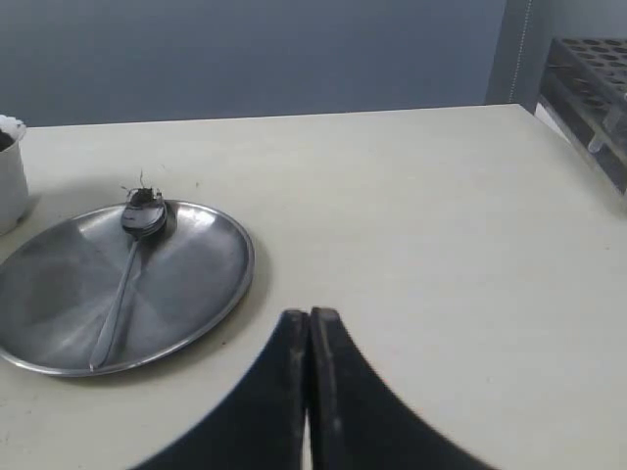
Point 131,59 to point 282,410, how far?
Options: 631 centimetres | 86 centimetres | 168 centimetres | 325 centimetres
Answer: 86 centimetres
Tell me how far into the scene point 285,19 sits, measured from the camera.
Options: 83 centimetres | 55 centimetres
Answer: 83 centimetres
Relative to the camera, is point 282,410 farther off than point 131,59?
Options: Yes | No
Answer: No
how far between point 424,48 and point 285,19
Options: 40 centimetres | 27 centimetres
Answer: 27 centimetres
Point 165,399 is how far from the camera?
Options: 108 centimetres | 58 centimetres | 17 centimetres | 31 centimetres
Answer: 31 centimetres
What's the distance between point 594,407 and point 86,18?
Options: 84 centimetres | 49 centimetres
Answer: 84 centimetres
